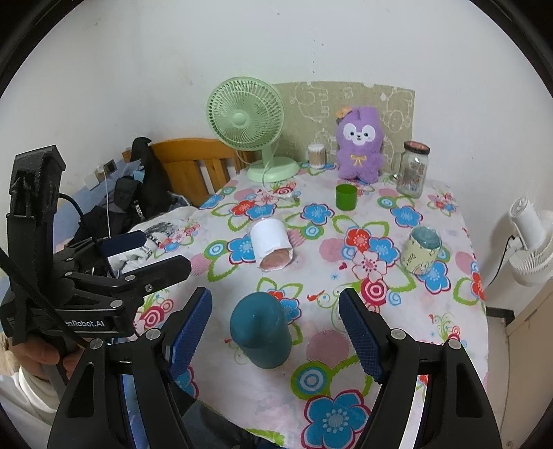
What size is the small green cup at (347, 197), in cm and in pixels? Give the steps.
True size ≈ 5.0 cm
Opposite edges: (335, 197), (357, 197)
Size in pixels = 357 − 335 = 22 px
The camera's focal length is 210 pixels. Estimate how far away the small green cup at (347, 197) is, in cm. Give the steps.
Distance = focal length × true size / size in pixels = 210 × 5.0 / 22 = 47.7 cm
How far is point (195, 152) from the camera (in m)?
0.846
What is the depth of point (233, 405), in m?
0.207
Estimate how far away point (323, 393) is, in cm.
20.9
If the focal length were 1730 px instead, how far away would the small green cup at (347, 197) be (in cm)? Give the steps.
Distance = focal length × true size / size in pixels = 1730 × 5.0 / 22 = 393.2 cm
